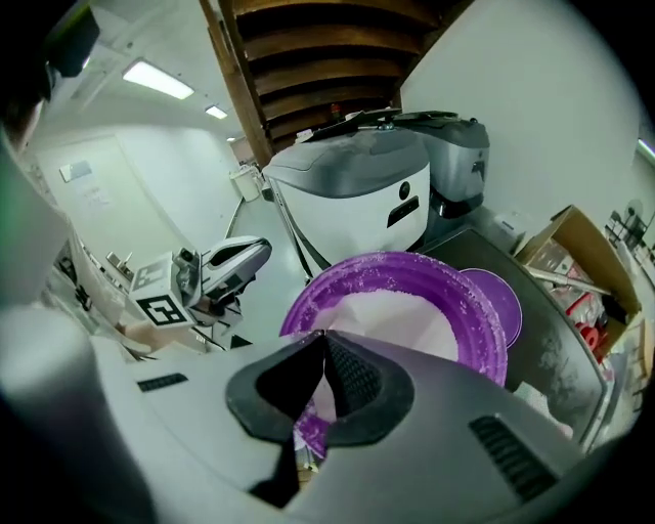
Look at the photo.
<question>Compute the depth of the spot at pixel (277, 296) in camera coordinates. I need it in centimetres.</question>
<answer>149.6</answer>
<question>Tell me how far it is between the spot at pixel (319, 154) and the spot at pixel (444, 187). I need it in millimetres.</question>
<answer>720</answer>
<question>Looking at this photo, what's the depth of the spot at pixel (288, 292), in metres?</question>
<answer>1.504</answer>
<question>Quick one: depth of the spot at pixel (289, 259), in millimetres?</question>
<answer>1808</answer>
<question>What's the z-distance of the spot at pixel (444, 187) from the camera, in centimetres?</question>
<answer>65.9</answer>
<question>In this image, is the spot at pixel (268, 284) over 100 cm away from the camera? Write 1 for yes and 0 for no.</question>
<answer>1</answer>
